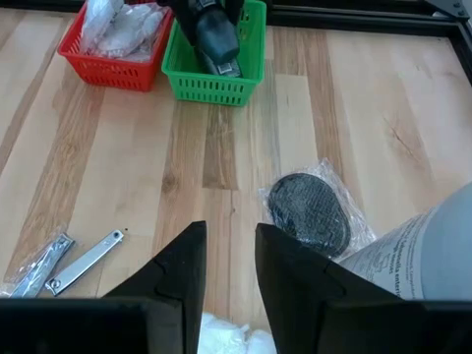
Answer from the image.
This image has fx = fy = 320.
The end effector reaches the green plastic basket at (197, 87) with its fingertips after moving seventeen millimetres left, twenty-five millimetres up and two hundred eighty-eight millimetres forward.
